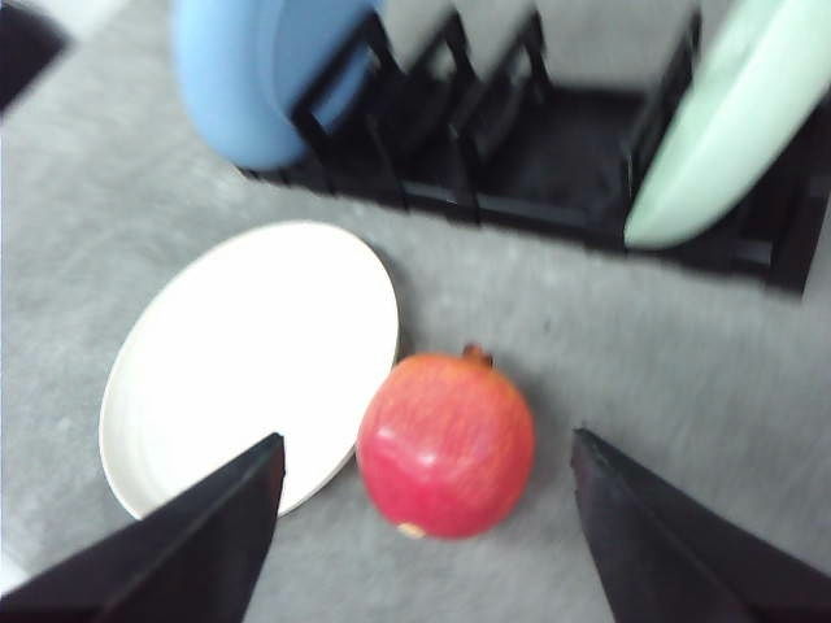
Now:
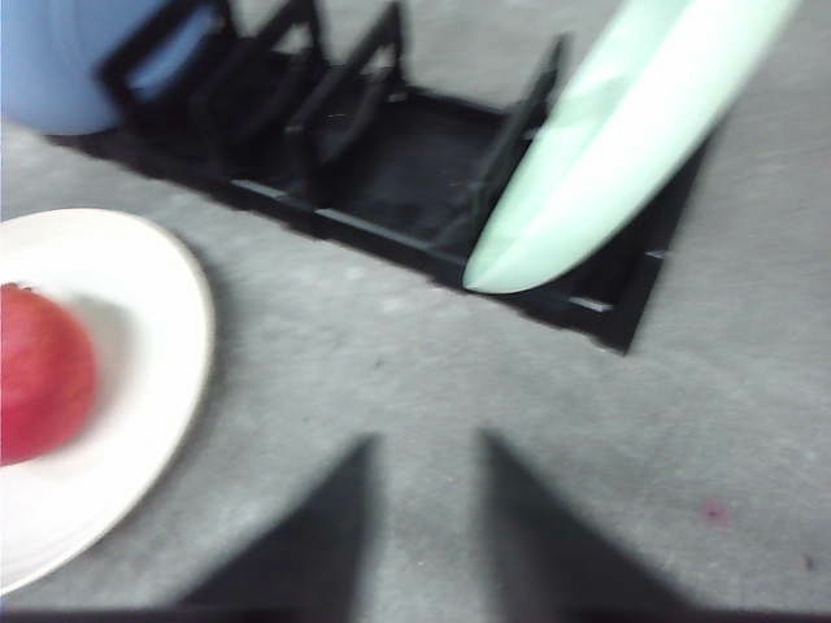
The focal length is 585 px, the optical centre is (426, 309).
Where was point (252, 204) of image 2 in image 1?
[418, 206]
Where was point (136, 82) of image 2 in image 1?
[318, 115]
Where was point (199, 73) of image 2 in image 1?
[364, 103]
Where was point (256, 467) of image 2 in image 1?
hidden
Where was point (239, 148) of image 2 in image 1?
[405, 159]
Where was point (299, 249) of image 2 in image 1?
[463, 239]
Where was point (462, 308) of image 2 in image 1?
[622, 271]
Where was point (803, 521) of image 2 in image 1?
out of view
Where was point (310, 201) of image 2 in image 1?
[473, 194]
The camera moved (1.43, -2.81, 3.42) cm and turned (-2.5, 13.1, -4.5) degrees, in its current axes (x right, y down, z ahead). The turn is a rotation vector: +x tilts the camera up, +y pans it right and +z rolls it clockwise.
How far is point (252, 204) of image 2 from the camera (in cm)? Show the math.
Same point in image 1: (418, 206)
Lens distortion: small
Without the rotation = (418, 206) rotated by (2.5, -13.1, 4.5) degrees = (290, 170)
Parallax in x = 290 - 252 = 38 px
Pixels from centre = 290 - 426 = -136 px
Depth = (focal length × move right - pixels from centre × move ahead) / parallax = (585 × 1.43 - (-136) × 3.42) / 38 = (836.55 - (-465.12)) / 38 = 1301.67 / 38 = 34.3 cm
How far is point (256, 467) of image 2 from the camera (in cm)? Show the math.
Same point in image 1: hidden, so can't triangulate
Depth ≈ 26.9 cm
